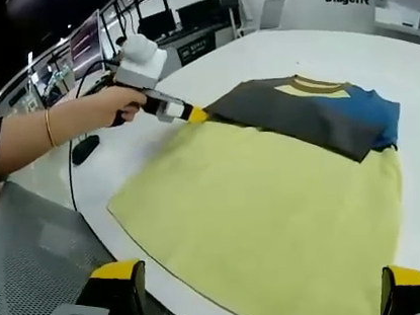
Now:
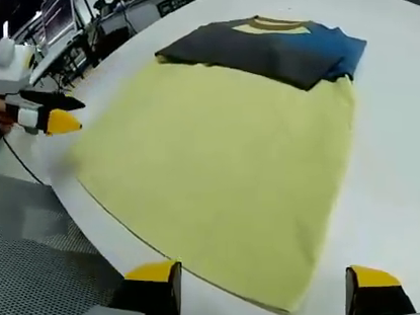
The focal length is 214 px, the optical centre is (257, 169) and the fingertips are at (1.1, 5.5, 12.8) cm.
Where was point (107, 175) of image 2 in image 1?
[154, 226]
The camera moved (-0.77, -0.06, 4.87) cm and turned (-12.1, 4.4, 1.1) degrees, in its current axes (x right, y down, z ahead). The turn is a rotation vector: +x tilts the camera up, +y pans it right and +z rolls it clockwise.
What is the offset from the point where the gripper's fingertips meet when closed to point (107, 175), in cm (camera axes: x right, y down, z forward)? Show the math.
Match in image 1: (154, 226)
Lens distortion: too large to triangulate
Estimated depth ≈ 20.1 cm
Right of the camera ≈ -17.1 cm
Down from the camera ≈ 0.7 cm
Offset = (right, down, depth) − fingertips = (-17.1, 0.7, 20.1) − (1.1, 5.5, 12.8) = (-18.2, -4.8, 7.3) cm
Between the fingers? no
